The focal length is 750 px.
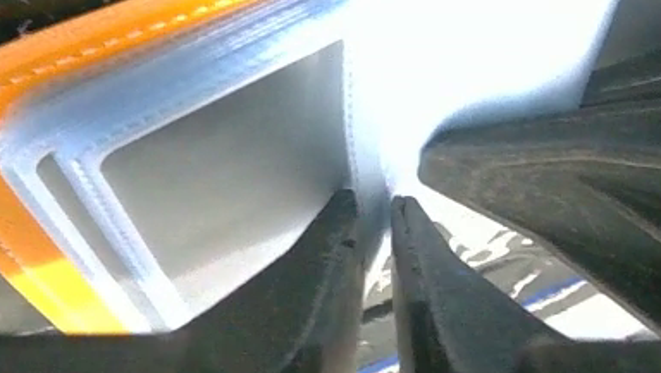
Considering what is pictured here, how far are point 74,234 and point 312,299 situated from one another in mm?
40

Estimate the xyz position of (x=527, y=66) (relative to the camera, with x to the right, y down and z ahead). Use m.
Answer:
(0.032, -0.020, 0.118)

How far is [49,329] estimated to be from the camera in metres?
0.167

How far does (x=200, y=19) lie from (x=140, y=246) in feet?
0.131

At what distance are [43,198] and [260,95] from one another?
0.032 m

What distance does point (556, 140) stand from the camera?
0.122 m

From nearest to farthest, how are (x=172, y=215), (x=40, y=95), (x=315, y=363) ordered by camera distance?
(x=315, y=363) < (x=40, y=95) < (x=172, y=215)

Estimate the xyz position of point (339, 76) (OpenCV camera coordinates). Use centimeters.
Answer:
(0.1, -1.6, 10.5)

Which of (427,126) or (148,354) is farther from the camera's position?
(427,126)

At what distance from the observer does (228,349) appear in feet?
0.248

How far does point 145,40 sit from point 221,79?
1.1 cm

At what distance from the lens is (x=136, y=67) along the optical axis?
0.095m

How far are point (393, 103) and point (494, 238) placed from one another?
0.156 metres

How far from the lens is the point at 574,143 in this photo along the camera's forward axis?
0.395 feet

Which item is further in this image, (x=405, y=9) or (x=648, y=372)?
(x=405, y=9)

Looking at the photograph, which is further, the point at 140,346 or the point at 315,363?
the point at 315,363

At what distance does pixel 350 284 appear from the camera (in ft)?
0.350

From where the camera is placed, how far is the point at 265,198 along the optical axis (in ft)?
0.404

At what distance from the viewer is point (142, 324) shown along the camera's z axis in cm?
13.9

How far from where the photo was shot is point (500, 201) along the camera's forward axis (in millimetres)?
144

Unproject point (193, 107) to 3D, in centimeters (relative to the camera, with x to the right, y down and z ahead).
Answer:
(-1.8, -1.0, 9.8)

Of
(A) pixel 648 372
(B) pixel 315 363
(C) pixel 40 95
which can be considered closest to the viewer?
(A) pixel 648 372
